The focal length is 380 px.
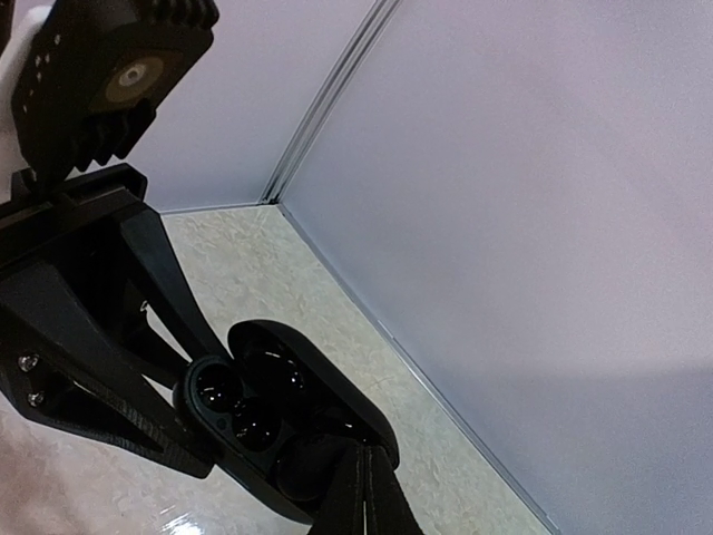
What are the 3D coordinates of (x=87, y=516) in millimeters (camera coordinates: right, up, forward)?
(-260, -241, 244)

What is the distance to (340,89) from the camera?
0.688 metres

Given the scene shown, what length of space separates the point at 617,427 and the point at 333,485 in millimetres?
630

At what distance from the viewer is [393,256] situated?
2.251 feet

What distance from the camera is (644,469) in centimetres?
45.1

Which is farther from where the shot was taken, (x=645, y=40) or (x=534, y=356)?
(x=534, y=356)

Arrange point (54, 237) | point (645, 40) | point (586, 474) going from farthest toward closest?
point (586, 474), point (645, 40), point (54, 237)

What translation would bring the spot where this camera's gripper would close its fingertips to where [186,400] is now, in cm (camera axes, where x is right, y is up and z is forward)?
(-4.7, 1.7, -0.3)

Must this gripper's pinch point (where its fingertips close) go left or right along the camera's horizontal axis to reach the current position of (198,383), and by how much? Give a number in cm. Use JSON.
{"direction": "left", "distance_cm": 4.5}

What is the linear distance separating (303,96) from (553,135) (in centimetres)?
45.6

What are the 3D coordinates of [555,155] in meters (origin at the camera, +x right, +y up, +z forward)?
(0.290, 0.162, 0.491)

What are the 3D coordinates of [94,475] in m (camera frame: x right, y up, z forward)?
(-0.266, -0.211, 0.277)

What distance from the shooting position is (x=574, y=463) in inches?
20.81

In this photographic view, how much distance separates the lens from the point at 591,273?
487mm

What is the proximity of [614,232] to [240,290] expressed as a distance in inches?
22.46

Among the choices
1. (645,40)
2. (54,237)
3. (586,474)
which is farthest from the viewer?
(586,474)

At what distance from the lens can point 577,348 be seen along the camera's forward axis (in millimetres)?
513

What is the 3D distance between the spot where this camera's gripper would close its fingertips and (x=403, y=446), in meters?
0.488

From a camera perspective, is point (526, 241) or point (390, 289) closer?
point (526, 241)

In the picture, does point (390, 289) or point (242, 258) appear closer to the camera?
point (242, 258)

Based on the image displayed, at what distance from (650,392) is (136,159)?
0.891 meters

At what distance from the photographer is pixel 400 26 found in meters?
0.592

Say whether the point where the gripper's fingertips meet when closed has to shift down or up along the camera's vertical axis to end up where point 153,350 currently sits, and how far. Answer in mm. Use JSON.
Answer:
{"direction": "up", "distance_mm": 19}

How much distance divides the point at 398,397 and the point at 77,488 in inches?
18.92

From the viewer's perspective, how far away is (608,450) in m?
0.490

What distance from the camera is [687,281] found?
0.397 meters

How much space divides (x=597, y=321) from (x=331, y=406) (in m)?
0.535
